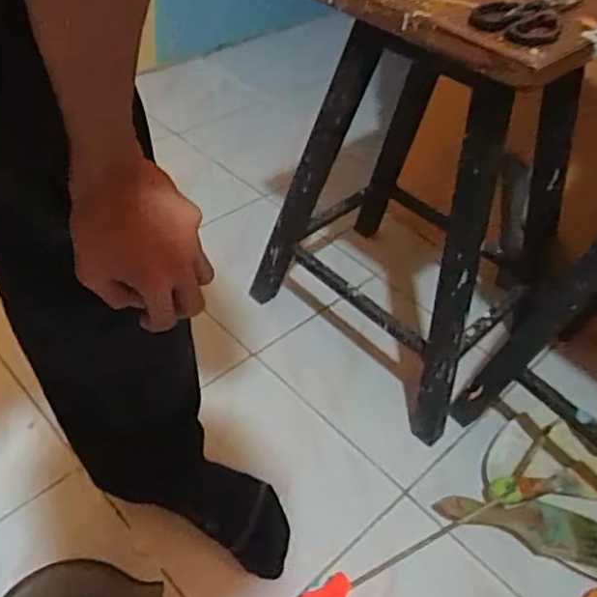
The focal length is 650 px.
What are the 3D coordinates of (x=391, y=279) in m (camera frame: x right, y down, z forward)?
(0.167, -0.035, 1.188)

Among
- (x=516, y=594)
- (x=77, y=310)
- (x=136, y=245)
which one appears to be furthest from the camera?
(x=516, y=594)

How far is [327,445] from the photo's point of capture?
95.0 centimetres

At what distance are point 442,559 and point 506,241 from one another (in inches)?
19.70

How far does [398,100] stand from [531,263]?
325mm

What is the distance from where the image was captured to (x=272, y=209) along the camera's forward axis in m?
1.35

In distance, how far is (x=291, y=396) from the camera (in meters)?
1.00

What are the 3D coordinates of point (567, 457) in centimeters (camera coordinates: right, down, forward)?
(37.2, 21.8, 94.7)

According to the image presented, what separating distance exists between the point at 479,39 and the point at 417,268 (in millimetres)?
559

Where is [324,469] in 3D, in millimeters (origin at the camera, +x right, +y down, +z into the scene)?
(34, 235, 927)

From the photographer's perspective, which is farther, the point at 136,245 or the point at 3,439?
the point at 3,439

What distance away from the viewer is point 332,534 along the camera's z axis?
86.2cm

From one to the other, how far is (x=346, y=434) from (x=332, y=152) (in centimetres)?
40.4

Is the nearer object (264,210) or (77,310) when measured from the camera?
(77,310)

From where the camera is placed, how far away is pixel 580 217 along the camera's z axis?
3.000ft

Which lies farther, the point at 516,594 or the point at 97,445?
the point at 516,594

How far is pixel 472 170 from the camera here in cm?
74.0

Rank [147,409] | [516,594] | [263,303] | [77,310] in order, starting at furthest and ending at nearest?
[263,303] > [516,594] > [147,409] > [77,310]

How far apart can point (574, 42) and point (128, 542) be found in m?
0.74

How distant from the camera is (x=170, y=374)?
71.5 centimetres

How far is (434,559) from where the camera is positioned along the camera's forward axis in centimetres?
83.3

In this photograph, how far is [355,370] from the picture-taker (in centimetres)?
105.1

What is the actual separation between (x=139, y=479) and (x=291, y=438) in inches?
11.39
